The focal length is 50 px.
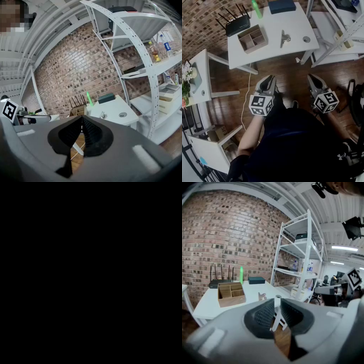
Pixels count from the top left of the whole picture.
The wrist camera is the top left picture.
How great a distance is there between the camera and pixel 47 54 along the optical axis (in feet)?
3.241

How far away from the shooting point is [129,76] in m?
0.478

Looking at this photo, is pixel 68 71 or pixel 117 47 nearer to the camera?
pixel 117 47

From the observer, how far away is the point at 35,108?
5.521 ft

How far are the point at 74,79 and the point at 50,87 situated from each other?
760 mm

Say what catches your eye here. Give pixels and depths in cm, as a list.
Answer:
- clip [103,115]: 48.7 cm

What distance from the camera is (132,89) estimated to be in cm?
78.4

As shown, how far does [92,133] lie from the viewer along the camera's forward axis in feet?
0.226

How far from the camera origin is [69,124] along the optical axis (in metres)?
0.061

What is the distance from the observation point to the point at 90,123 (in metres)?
0.073

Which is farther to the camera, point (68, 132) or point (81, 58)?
point (81, 58)

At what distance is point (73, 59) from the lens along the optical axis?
0.896 meters

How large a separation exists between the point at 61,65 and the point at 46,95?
39.99 inches

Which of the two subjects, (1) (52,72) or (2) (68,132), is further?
(1) (52,72)

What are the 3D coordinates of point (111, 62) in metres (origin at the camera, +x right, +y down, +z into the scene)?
(0.333, -0.448, 0.779)

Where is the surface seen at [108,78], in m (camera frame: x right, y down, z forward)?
(0.289, -0.205, 0.839)

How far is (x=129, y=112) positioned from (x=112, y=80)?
0.564 metres

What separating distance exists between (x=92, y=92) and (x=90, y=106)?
247 millimetres
